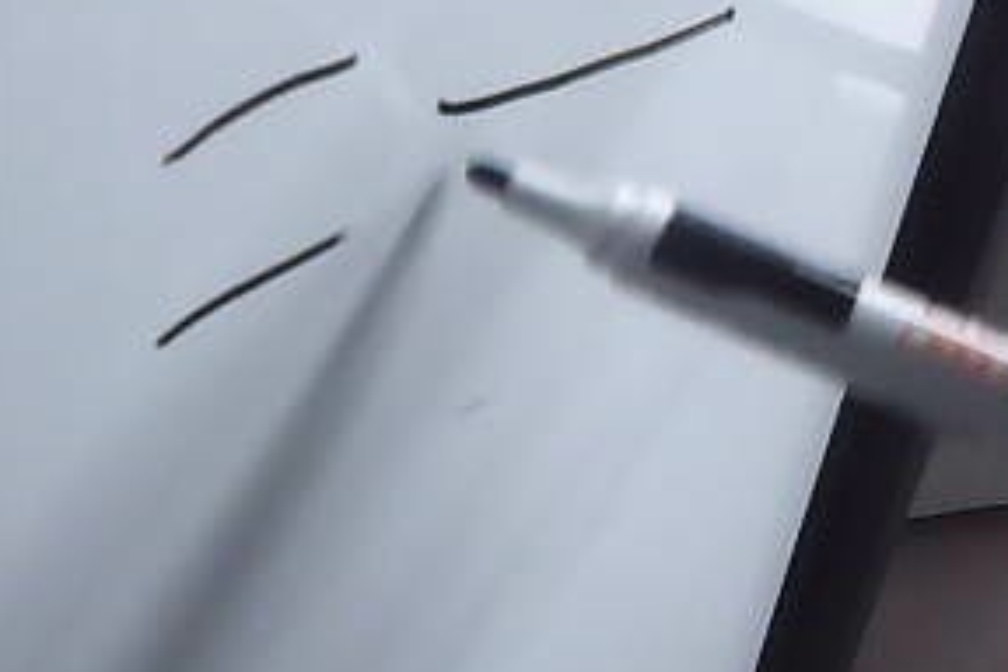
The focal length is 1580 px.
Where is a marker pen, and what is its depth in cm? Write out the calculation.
Pixel: (883, 337)
Edges: (907, 411), (947, 310)
Apparent span = √((947 - 907)² + (411 - 310)²) = 109 px
Physical span ≈ 1.5 cm
Depth = focal length · physical span / apparent span = 1580 · 1.5 / 109 = 21.7 cm
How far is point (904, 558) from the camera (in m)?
1.67
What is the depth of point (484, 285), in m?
0.26
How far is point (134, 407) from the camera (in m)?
0.21
